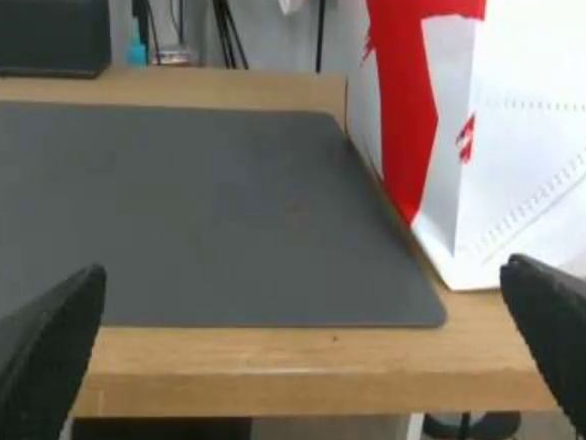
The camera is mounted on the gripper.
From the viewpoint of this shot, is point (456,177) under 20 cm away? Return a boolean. false
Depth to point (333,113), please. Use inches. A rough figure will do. about 26 in
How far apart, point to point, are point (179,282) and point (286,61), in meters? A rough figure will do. about 2.93 m
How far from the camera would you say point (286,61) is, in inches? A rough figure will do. about 123 in
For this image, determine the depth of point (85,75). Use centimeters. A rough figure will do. about 73 cm
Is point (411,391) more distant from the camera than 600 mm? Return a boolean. false
